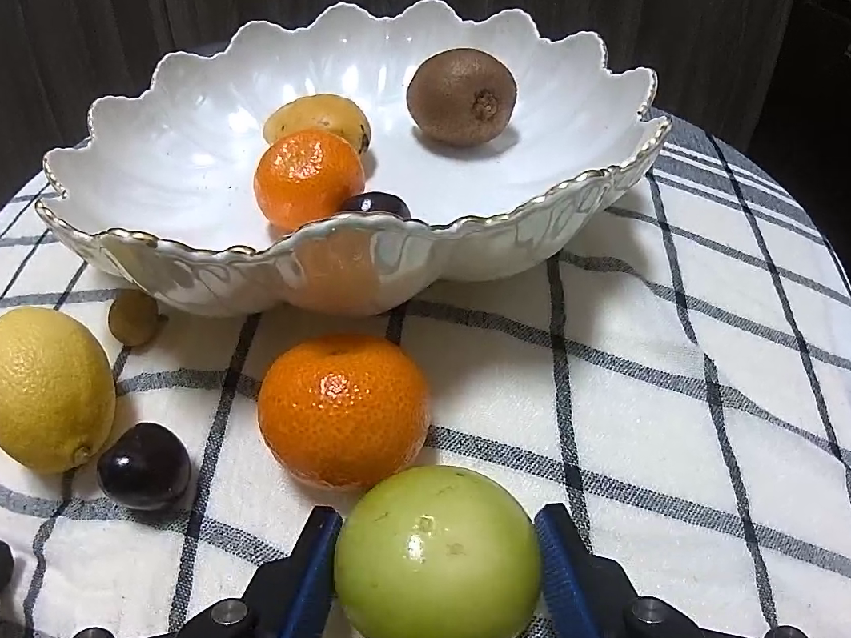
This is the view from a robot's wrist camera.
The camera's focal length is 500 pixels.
For a two-finger grasp, how wide is the tangerine at (343, 405), in centimetres? Answer in JSON.
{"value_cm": 4.6}
how far is it the dark cherry at (142, 471) to the brown kiwi at (463, 94)
I need it in centimetres. Answer in JSON.
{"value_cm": 21.4}
Tell me how far into the scene the white scalloped bowl sits, measured from the camera. I need it in centimetres. Answer in JSON.
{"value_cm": 22.9}
